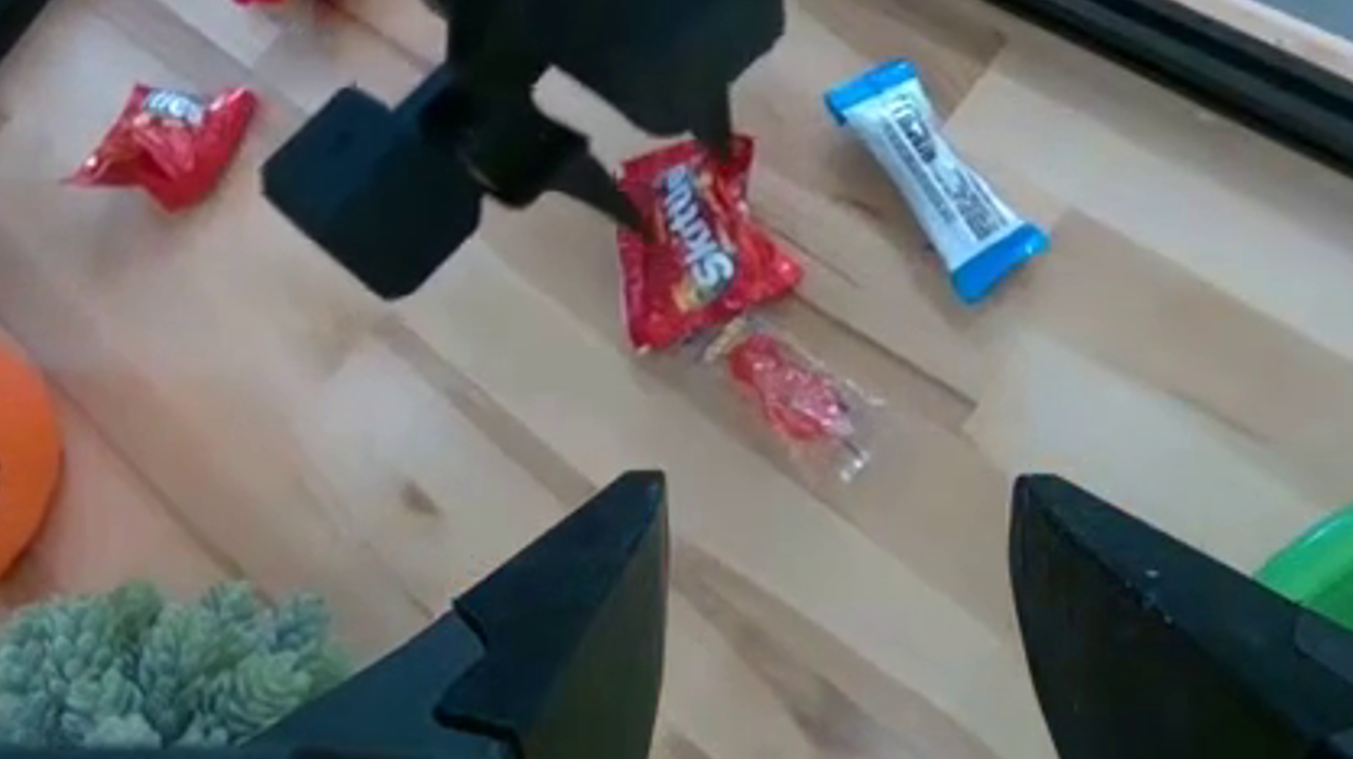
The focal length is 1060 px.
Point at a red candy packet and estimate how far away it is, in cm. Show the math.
Location: (170, 144)
Edges: (123, 110), (218, 178)
Apparent size = √((218 - 123)² + (178 - 110)²) = 117 px
Physical size ≈ 5.1 cm
Depth = focal length × physical size / apparent size = 1060 × 5.1 / 117 = 46.2 cm
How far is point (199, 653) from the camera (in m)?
0.295
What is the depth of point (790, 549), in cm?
35.4
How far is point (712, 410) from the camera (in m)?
0.375
